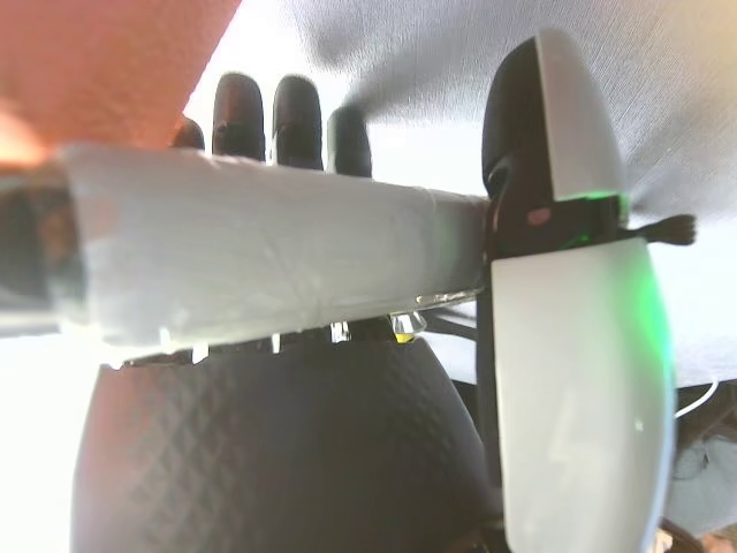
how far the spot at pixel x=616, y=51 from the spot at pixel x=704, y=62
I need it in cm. Approx. 2.5 cm.
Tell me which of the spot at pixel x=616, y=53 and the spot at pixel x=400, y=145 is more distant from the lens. The spot at pixel x=400, y=145.
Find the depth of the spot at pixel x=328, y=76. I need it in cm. Approx. 14.4 cm.
